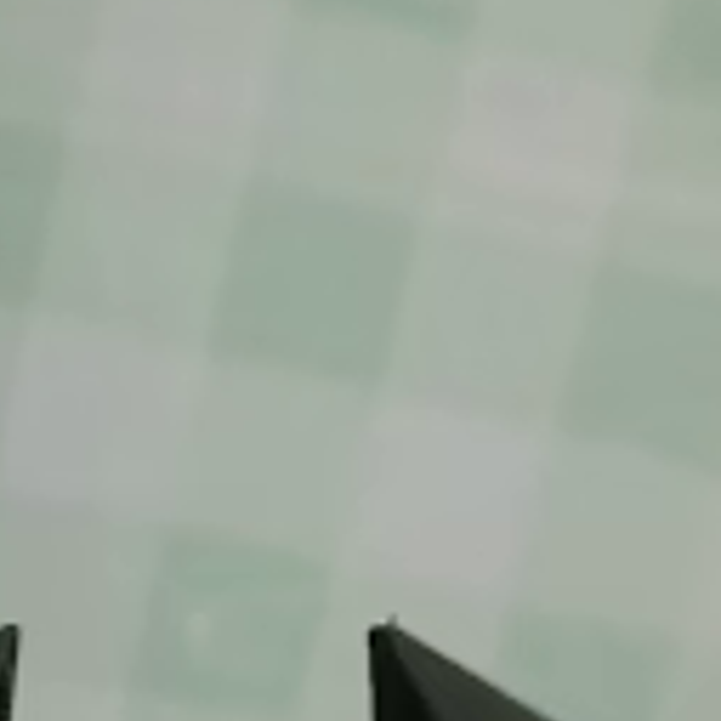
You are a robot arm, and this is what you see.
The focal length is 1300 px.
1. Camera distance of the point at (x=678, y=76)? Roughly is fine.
12 inches.
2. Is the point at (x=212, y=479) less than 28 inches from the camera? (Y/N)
Y.
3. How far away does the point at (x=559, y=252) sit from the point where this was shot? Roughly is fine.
12 inches.
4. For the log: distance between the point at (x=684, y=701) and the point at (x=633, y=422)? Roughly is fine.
3 inches.
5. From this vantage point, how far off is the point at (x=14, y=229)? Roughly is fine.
11 inches.
